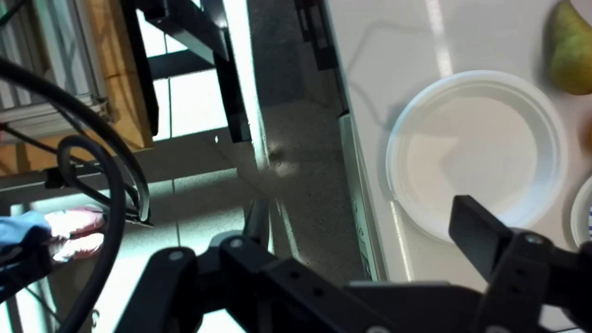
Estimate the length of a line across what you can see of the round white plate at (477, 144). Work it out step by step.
True size ≈ 21.1 cm
Edges: (387, 169), (564, 137)
Apparent size = √((564 - 387)² + (169 - 137)²) = 180 px
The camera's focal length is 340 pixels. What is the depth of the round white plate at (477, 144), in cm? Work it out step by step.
Distance from the camera = focal length × true size / apparent size = 340 × 21.1 / 180 = 39.9 cm
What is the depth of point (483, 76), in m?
0.412
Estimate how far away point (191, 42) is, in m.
0.869
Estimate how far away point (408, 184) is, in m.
0.441
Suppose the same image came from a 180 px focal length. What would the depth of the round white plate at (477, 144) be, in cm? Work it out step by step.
Distance from the camera = focal length × true size / apparent size = 180 × 21.1 / 180 = 21.1 cm
